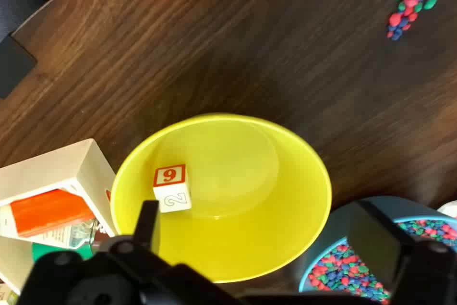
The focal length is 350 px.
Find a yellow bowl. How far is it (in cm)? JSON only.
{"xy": [252, 222], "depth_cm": 35.6}
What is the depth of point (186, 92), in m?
0.294
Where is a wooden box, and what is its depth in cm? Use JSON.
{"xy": [72, 168], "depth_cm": 28.4}
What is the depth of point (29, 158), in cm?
33.4
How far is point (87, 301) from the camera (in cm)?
11.0
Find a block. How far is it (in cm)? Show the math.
Position in the image: (171, 184)
Opposite edges: (168, 166), (175, 211)
Size in pixels = sqrt((175 - 168)^2 + (211 - 166)^2) = 46 px
Real size: about 4.1 cm
Distance = focal length * real size / size in pixels = 350 * 4.1 / 46 = 31.2 cm
